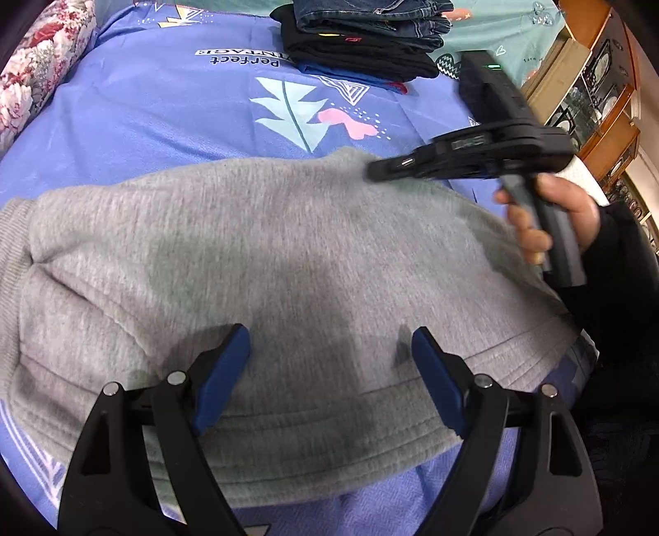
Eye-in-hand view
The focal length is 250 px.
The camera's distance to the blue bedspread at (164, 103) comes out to 20 centimetres.
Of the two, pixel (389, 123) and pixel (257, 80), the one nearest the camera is pixel (257, 80).
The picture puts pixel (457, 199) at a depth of 23 centimetres.
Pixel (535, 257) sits 17 centimetres from the camera.
